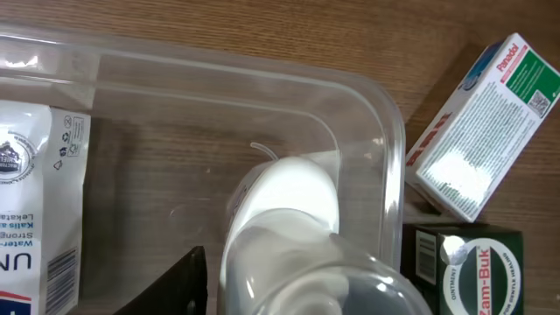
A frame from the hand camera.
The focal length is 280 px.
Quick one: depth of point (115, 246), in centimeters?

16.8 centimeters.

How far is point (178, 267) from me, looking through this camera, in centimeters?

7.5 centimeters.

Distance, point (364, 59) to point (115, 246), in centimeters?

20.1 centimeters.

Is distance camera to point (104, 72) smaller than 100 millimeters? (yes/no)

No.

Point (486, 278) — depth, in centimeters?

17.8 centimeters.

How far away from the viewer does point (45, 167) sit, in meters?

0.122 meters.

